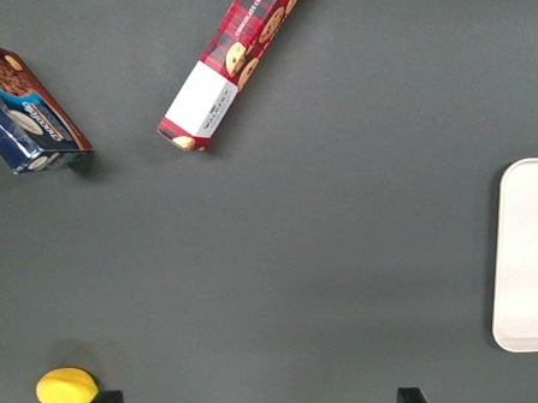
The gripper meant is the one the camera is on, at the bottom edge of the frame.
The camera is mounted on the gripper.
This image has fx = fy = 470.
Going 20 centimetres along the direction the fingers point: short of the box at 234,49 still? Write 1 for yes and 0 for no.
1

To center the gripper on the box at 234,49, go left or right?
Hmm, left.

